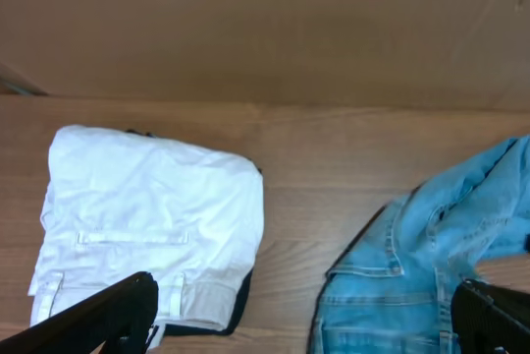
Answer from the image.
1. Before grasping the jeans seen at (453, 265), should you move the gripper right? Write 1 for yes and 0 for no.
1
2. How far in front of the tool tip does the jeans seen at (453, 265) sit along the approach axis, ignoring sideways offset in centimeters? Number only.
25.3
